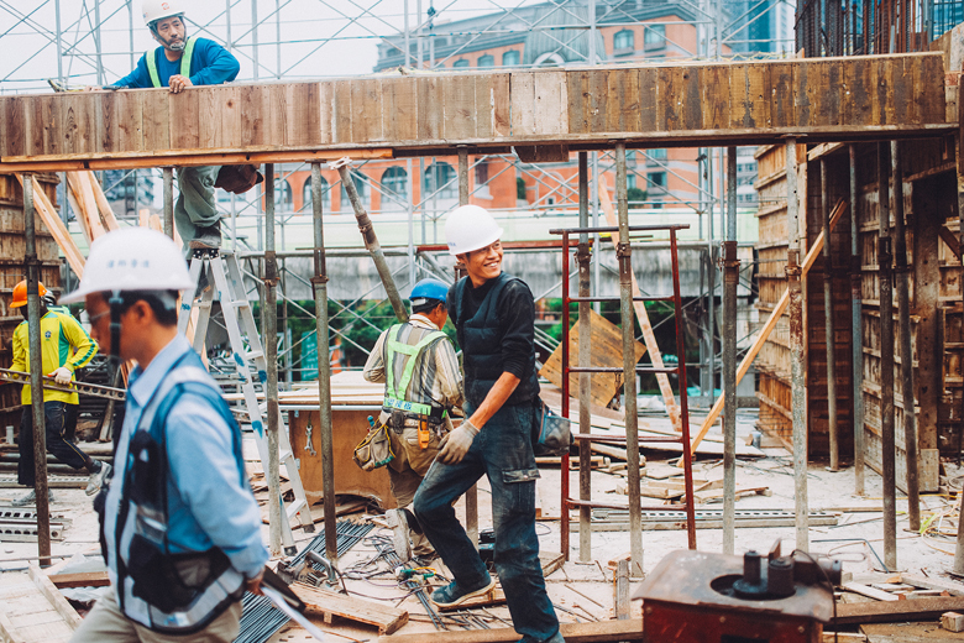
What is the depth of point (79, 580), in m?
4.92
